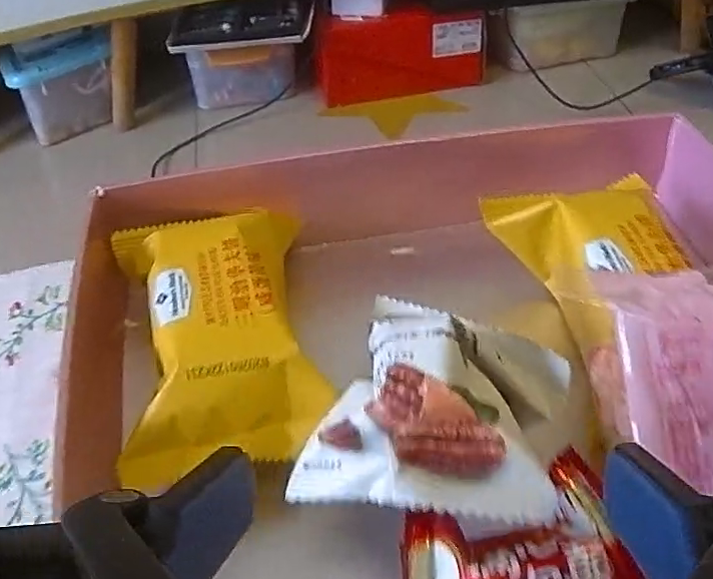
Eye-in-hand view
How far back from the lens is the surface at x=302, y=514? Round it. Approximately 0.23 m.
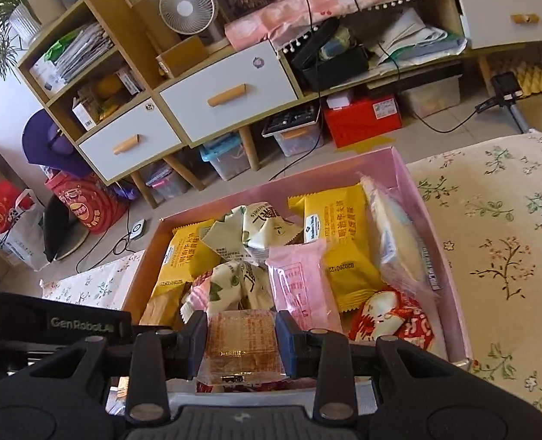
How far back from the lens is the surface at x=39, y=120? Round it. Approximately 0.99 m.
